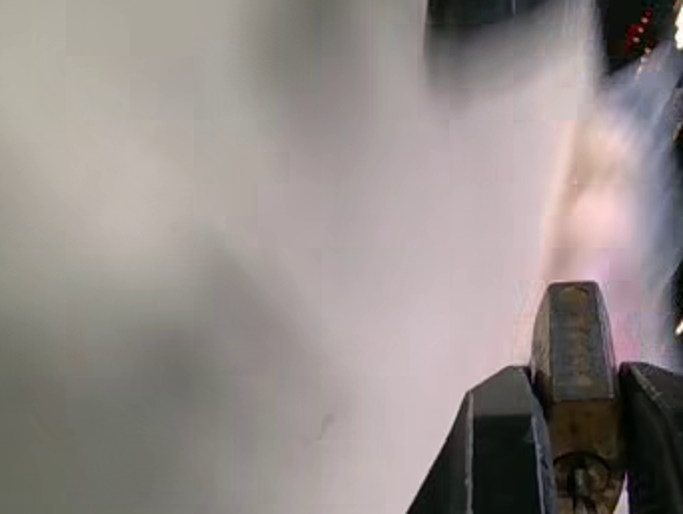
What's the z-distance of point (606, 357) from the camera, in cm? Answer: about 9.5 cm
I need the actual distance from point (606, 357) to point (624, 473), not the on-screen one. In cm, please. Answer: about 1.5 cm
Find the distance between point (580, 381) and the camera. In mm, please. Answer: about 90 mm
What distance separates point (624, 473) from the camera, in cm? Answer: about 8.7 cm
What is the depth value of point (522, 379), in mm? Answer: about 89 mm
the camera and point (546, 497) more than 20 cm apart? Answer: no
